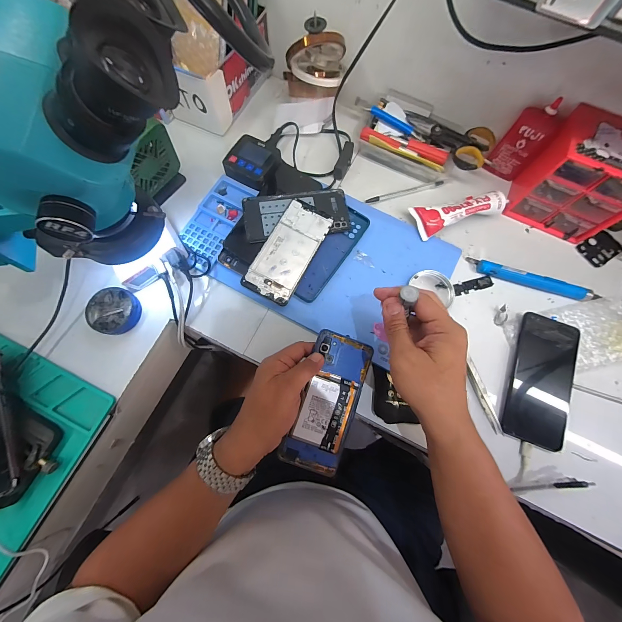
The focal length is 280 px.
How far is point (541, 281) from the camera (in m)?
0.409
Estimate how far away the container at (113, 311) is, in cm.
38.2
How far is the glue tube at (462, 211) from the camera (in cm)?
43.3
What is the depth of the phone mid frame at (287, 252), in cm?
40.5
